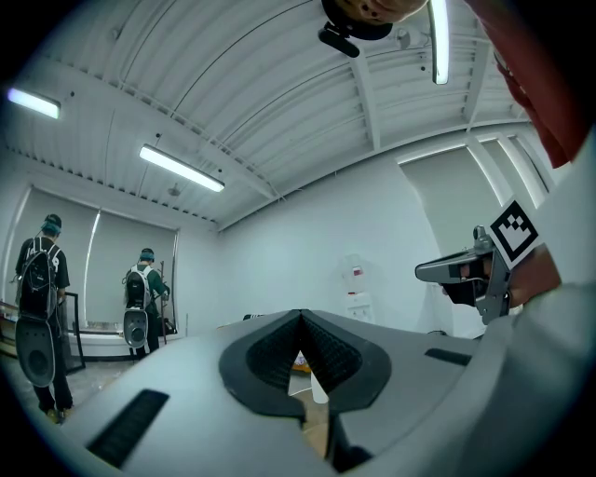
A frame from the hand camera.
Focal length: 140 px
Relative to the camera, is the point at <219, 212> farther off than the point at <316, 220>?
Yep.
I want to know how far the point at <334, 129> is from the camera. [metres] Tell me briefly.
Approximately 1.61 m.
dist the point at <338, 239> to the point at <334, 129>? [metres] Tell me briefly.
Around 1.58 m.
